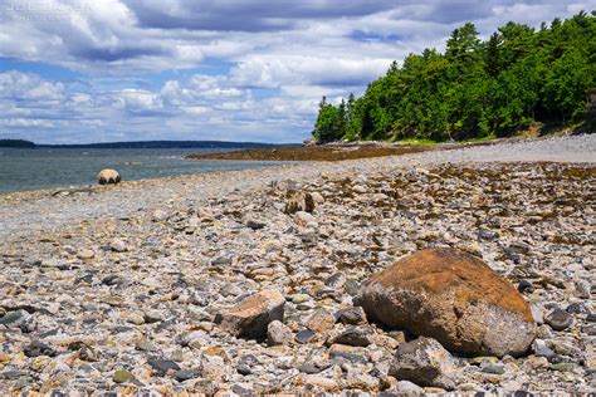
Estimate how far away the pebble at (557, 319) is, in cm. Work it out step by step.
Edge pixels: (550, 311), (569, 327)
True span ~ 31.6 cm
Span in the image = sqrt((569 - 550)**2 + (327 - 311)**2) = 25 px
Focal length ~ 560 px
Depth = focal length * true span / span in the image = 560 * 31.6 / 25 = 707.8 cm
